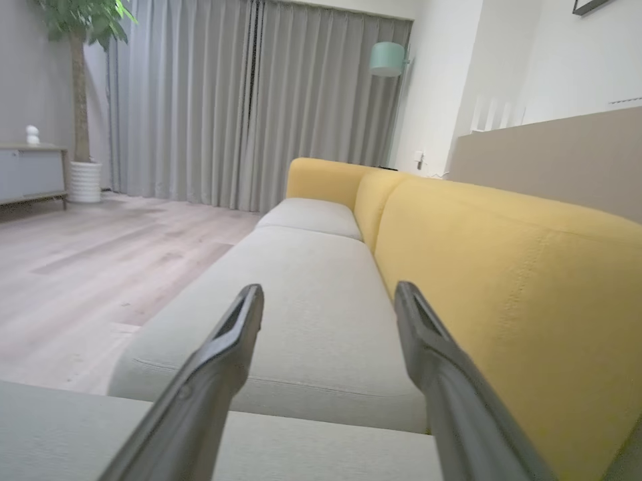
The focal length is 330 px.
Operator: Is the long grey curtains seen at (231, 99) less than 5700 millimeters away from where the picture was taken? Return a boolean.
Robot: true
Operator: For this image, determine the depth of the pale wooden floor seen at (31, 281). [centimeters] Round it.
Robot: 142 centimeters
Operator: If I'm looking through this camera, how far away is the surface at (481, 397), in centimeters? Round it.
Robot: 7 centimeters
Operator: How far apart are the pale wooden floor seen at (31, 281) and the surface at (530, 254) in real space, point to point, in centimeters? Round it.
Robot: 186 centimeters
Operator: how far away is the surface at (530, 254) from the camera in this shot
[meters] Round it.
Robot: 0.46 meters
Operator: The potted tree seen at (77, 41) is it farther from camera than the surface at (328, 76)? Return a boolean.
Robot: false
